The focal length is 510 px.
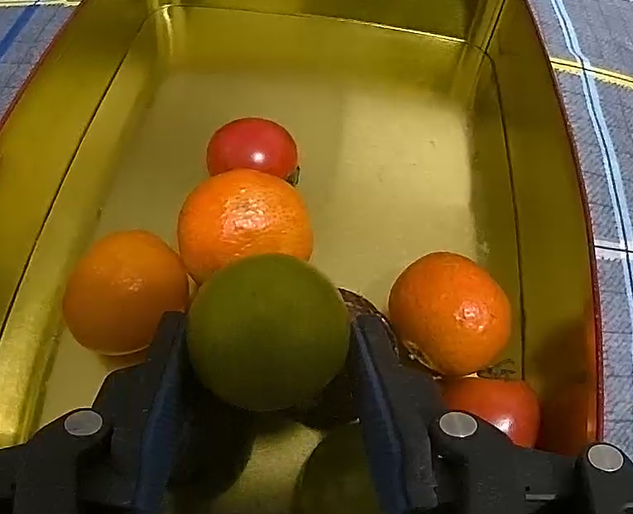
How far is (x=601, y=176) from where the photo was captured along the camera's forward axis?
0.671 feet

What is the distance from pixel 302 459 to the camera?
0.145 meters

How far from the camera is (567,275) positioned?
138 mm

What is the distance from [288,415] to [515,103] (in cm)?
14.9

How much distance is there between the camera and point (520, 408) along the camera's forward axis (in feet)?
0.419

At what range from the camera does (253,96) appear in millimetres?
207

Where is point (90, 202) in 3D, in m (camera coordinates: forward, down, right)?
(0.176, -0.019, -0.084)

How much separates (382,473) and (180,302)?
82 mm

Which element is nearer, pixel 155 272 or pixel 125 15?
pixel 155 272

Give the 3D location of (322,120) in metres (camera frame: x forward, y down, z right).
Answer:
(0.204, -0.056, 0.003)

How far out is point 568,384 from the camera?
125 millimetres

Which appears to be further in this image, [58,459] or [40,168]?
[40,168]

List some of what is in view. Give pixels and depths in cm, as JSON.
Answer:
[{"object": "green fruit", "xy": [347, 478], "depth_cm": 11.4}]

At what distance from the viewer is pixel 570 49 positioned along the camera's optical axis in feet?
0.807

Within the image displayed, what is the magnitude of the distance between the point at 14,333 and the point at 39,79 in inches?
3.42

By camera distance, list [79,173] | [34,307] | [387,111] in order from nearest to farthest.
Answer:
[34,307], [79,173], [387,111]

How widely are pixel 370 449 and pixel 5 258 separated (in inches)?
5.05

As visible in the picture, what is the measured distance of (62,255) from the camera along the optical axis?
16.5cm
